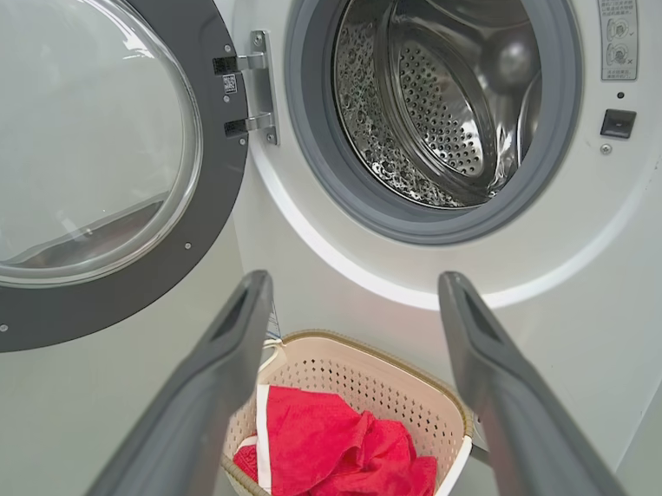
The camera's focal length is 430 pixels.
Q: quick q: the spot at pixel (570, 97) under 50 cm from the cam? Reply YES or NO.
A: YES
Q: Find the real distance, not the image one, between the spot at pixel (137, 73) and the spot at pixel (83, 160).
A: about 9.6 cm
Q: If I'm looking through this camera, how far away is the spot at pixel (241, 69)?
A: about 51.2 cm
Q: Please report the distance between the lens and the spot at pixel (455, 22).
A: about 73.0 cm
Q: Distance between the spot at pixel (570, 97) and the spot at pixel (321, 126) please
A: about 29.4 cm
Q: Quick one: depth of the spot at pixel (137, 73)?
A: about 40.8 cm
